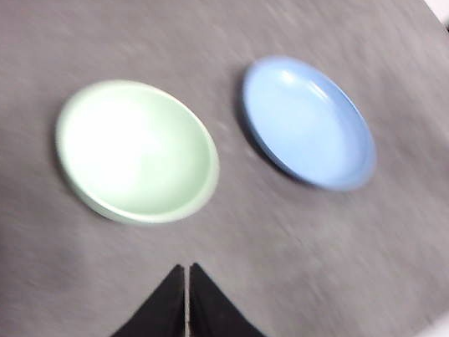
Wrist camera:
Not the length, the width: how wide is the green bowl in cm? 14.5
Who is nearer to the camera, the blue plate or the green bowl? green bowl
